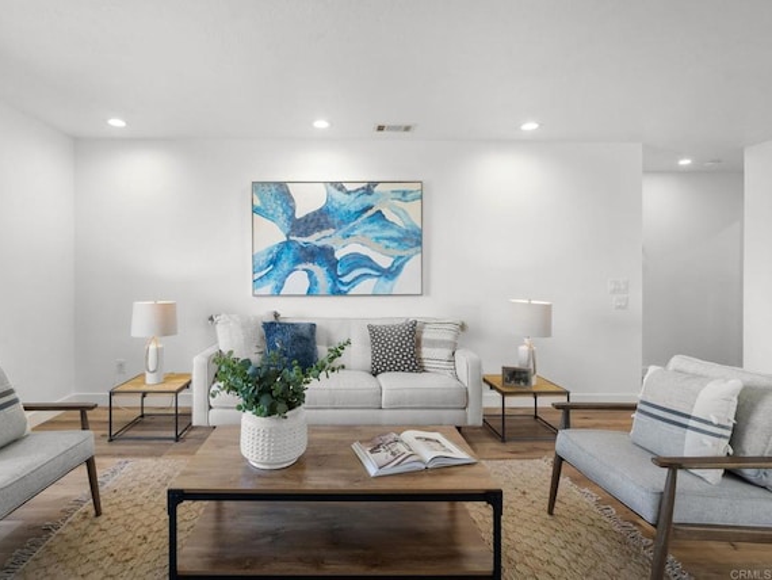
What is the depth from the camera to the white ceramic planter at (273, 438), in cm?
183.6
